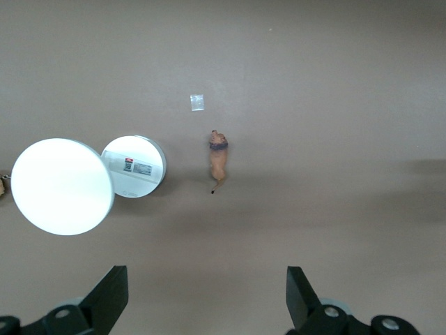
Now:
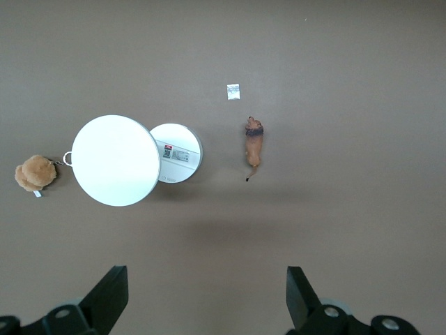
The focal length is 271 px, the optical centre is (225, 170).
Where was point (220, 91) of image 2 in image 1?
[183, 102]
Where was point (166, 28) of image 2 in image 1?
[124, 33]
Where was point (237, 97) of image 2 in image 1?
[202, 108]
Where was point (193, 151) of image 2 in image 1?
[155, 165]
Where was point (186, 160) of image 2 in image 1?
[148, 173]
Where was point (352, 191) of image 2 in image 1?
[316, 201]
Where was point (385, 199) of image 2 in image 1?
[347, 209]
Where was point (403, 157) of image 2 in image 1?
[364, 168]
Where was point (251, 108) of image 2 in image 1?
[215, 119]
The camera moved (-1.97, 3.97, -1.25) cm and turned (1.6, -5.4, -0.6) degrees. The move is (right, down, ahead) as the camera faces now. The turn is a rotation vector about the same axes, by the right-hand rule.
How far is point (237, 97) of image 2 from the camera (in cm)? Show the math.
Match in image 1: (202, 108)
Lens distortion: small
Without the rotation = (202, 108) rotated by (-1.6, 5.4, 0.6) degrees = (228, 116)
Disparity in y = 116 - 97 = 19 px
Pixels from centre = 116 - 170 = -54 px
Depth = (focal length * move down - pixels from centre * move ahead) / disparity = (271 * 3.97 - (-54) * (-1.25)) / 19 = (1075.87 - 67.5) / 19 = 1008.37 / 19 = 53.1 cm
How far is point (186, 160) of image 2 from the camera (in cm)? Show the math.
Match in image 1: (148, 173)
Lens distortion: small
Without the rotation = (148, 173) rotated by (-1.6, 5.4, 0.6) degrees = (175, 180)
Disparity in y = 180 - 160 = 20 px
Pixels from centre = 180 - 170 = 10 px
Depth = (focal length * move down - pixels from centre * move ahead) / disparity = (271 * 3.97 - 10 * (-1.25)) / 20 = (1075.87 - (-12.5)) / 20 = 1088.37 / 20 = 54.4 cm
